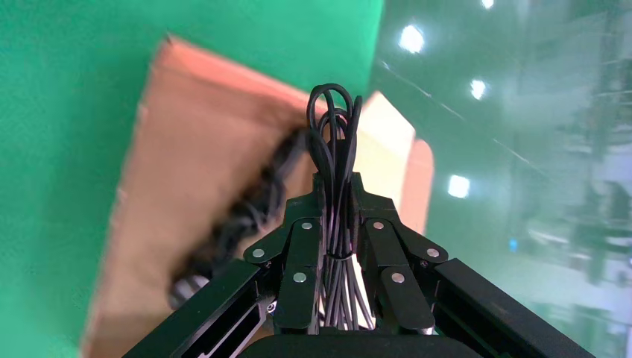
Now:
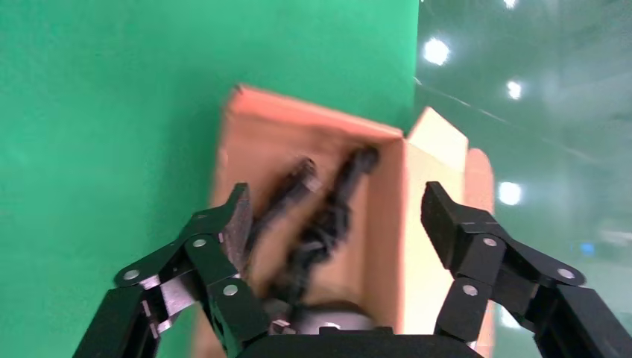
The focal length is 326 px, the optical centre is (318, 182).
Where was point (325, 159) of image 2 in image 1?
[265, 132]
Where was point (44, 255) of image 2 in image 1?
out of view
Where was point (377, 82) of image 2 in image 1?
[332, 58]
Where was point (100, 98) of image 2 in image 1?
out of view
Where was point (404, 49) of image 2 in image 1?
[365, 28]
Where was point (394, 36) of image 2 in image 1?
[357, 12]
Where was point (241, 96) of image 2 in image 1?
[170, 48]
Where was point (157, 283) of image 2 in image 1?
on the gripper
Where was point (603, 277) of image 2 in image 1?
[520, 274]
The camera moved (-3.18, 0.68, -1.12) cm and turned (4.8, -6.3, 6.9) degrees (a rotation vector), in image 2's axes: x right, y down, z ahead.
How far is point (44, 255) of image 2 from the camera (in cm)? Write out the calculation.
In image 1: out of view, so can't triangulate
Depth by eye ≈ 23.7 cm
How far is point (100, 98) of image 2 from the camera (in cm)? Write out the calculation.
In image 1: out of view, so can't triangulate
Depth by eye ≈ 26.7 cm
